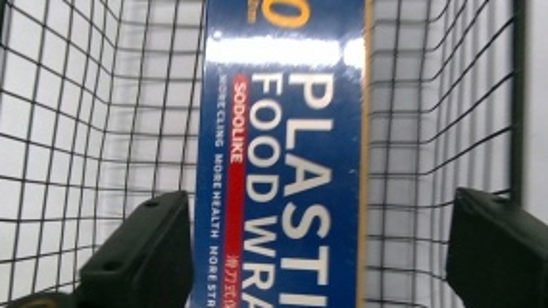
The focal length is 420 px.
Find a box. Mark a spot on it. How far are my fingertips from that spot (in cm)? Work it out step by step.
Where the fingertips would meet: at (318, 212), depth ≈ 11.2 cm
Box: at (279, 210), depth ≈ 12.4 cm
Ahead = object depth - fingertip depth = 12.4 - 11.2 = 1.2 cm
Right of the fingertips ≈ -1.1 cm
Down from the fingertips ≈ 0.0 cm
Straight-line distance = √(ahead² + right² + down²) = √(1.2² + (-1.1)² + 0.0²) = 1.6 cm
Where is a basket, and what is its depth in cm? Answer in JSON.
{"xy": [87, 141], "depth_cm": 18.1}
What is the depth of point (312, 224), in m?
0.123
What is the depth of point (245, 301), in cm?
12.3
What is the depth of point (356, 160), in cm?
12.3
